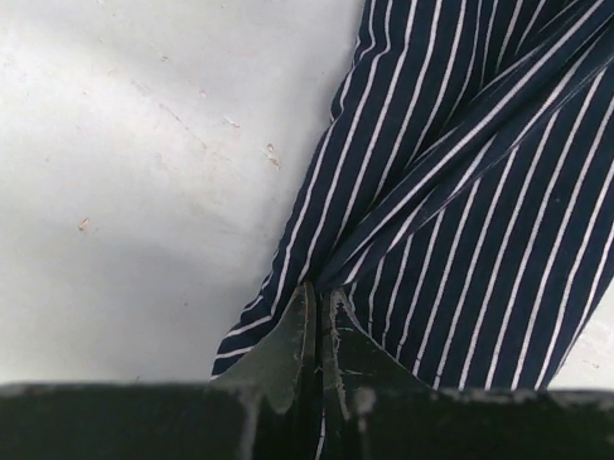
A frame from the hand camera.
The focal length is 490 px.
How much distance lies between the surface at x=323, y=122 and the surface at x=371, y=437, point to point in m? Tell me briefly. approx 0.126 m
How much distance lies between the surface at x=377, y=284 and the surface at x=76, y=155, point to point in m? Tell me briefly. approx 0.103 m
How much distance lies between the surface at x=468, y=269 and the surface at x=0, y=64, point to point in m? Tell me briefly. approx 0.158 m
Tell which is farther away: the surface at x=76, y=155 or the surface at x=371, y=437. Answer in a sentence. The surface at x=76, y=155, it's more distant.
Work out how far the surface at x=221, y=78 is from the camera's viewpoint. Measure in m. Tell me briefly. 0.152 m.
